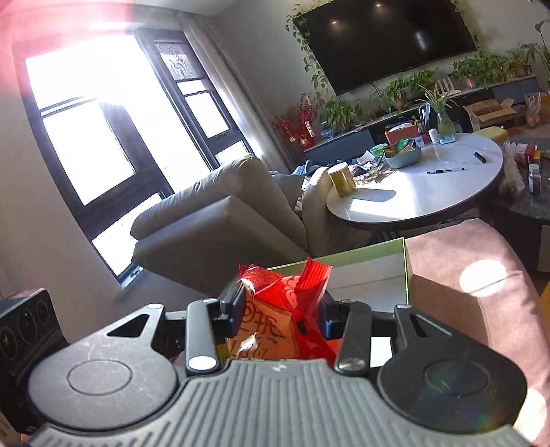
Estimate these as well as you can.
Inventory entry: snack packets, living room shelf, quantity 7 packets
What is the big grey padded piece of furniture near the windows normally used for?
Sitting or lounging on
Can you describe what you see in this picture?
My gripper is at a crumpled red and brown packet in front of a white container with a green rim, in a sunlit living room with a sofa, a table, plants and a dark TV screen, all seen at a tilt.
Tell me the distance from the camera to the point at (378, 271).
approximately 36 cm
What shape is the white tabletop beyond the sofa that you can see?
The tabletop is round.
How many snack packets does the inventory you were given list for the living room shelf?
7 packets
